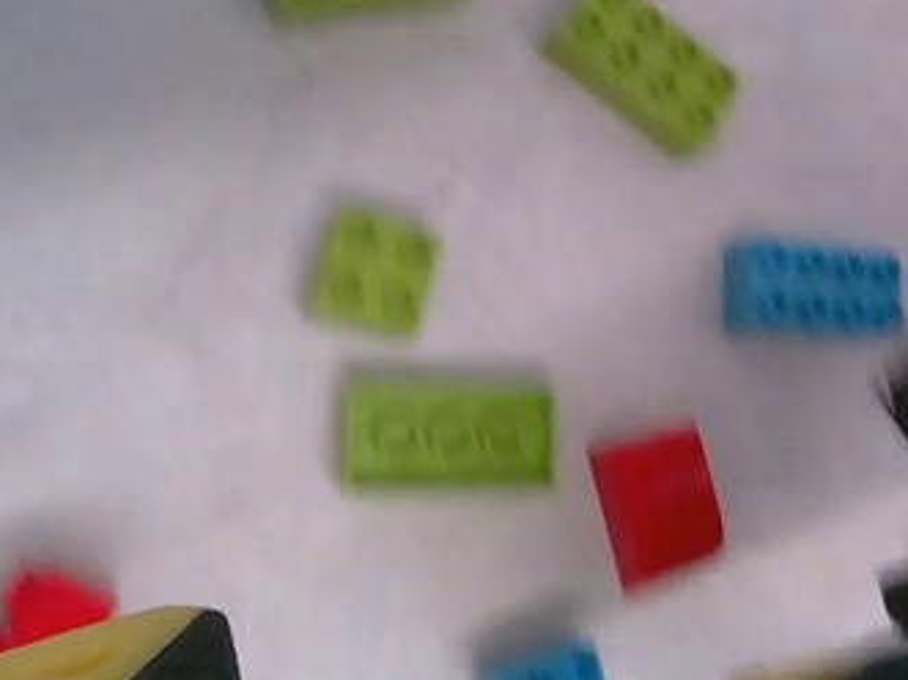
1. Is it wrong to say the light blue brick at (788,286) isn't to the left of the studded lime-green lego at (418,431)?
No
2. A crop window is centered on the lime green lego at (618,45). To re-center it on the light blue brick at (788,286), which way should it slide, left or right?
Right
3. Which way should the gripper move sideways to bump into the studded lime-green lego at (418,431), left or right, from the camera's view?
Left
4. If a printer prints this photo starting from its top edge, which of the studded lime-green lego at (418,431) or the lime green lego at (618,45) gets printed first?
The lime green lego
